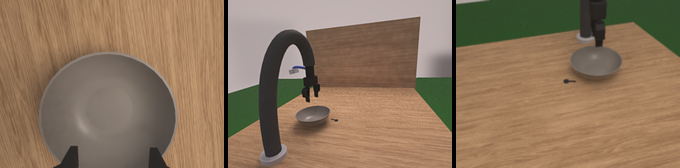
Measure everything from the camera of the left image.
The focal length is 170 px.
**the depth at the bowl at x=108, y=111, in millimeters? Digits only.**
269

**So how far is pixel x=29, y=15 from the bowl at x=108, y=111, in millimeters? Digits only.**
187

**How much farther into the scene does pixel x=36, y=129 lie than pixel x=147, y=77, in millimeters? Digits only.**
49

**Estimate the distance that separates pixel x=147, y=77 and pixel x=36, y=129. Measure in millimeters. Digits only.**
201

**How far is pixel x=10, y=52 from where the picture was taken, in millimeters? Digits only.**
255

